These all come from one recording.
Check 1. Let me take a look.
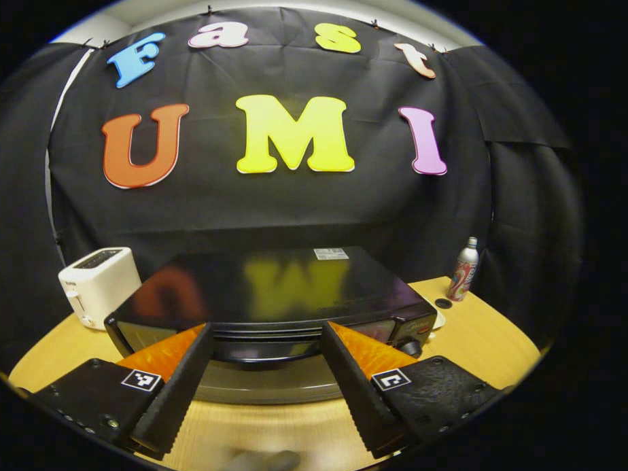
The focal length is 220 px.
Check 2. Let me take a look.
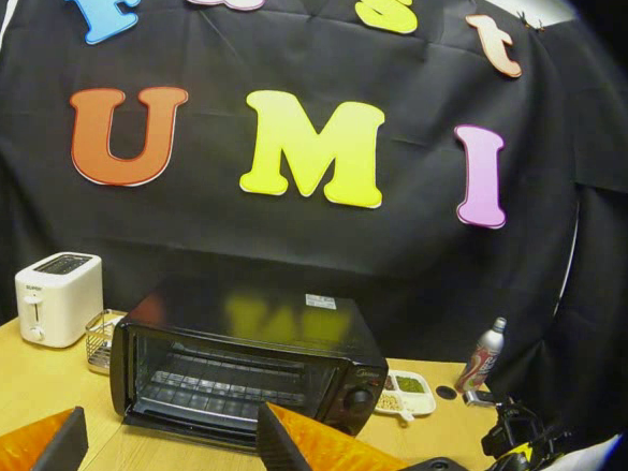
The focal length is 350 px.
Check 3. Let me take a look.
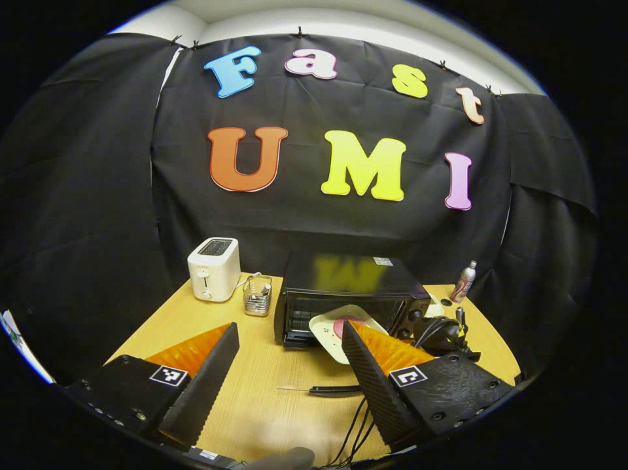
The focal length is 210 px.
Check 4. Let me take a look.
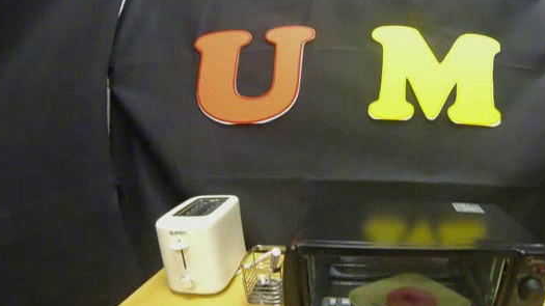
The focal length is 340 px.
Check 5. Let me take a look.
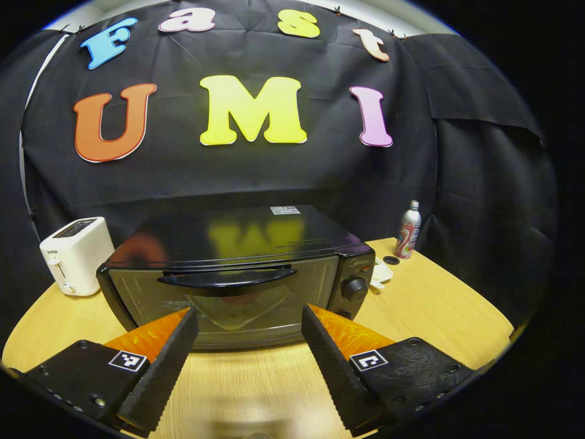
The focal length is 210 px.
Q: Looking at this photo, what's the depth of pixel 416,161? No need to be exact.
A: About 760 mm.
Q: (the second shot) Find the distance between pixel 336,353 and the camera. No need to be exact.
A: About 357 mm.
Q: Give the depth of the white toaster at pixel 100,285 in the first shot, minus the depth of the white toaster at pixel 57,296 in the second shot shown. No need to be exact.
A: -194 mm.
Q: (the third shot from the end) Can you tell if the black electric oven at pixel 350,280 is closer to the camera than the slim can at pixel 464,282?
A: Yes.
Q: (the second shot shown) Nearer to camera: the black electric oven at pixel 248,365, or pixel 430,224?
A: The black electric oven at pixel 248,365.
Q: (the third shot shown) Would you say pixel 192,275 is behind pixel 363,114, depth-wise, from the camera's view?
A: No.
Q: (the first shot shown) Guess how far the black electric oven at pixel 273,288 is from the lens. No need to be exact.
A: About 205 mm.
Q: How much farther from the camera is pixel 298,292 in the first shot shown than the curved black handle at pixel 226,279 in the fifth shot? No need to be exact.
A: 31 mm.
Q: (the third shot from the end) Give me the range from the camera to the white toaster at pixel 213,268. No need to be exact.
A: About 490 mm.
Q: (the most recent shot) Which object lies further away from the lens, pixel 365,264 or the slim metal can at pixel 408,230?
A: The slim metal can at pixel 408,230.
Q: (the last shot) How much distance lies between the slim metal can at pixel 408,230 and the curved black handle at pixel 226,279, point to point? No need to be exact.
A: About 500 mm.
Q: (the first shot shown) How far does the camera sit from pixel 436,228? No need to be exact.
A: About 672 mm.
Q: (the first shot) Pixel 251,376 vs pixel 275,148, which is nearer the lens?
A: Pixel 251,376.
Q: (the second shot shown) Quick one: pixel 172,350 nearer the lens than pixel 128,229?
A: Yes.
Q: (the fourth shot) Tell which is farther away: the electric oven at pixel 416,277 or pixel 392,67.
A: Pixel 392,67.
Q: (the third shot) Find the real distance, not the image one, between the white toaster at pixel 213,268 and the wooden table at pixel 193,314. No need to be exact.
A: About 163 mm.
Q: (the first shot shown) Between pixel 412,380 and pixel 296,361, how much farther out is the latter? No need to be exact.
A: About 73 mm.
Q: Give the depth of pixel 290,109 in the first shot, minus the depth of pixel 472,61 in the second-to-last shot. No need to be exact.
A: -165 mm.
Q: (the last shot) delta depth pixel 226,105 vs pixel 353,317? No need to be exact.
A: About 261 mm.
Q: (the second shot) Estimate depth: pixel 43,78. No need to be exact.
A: About 608 mm.
